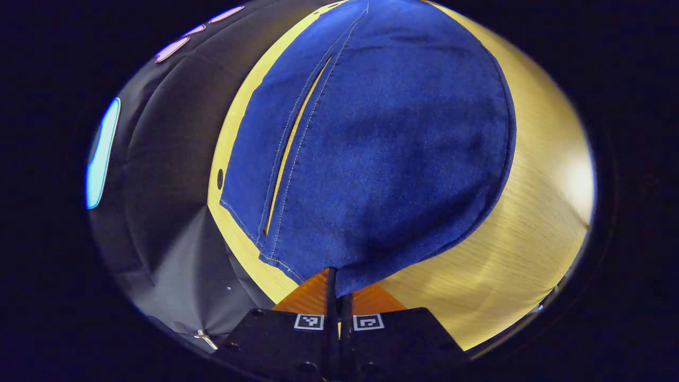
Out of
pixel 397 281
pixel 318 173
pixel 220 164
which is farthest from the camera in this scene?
pixel 220 164

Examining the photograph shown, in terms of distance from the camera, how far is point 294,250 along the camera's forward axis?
0.191m

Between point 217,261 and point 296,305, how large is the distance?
56.0cm

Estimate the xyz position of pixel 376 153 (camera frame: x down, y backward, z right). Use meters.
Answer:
(-0.039, -0.134, 0.031)

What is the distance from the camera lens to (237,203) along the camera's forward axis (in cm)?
28.6

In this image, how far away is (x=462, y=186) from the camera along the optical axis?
0.311 feet

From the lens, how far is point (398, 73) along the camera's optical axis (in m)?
0.113

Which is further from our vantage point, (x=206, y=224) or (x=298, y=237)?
(x=206, y=224)

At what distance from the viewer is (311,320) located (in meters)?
0.061

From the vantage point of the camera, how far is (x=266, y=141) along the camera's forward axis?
0.756ft

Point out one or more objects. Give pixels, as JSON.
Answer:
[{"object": "light wooden table", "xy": [530, 223]}]

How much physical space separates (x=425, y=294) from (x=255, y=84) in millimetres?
533

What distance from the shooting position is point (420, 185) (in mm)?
113

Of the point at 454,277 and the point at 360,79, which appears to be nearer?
the point at 454,277

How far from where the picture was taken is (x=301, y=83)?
19.3 cm

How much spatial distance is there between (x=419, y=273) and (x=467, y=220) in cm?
6.2

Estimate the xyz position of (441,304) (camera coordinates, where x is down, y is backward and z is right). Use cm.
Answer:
(11.1, -9.9, 9.0)

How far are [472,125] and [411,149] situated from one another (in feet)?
0.180
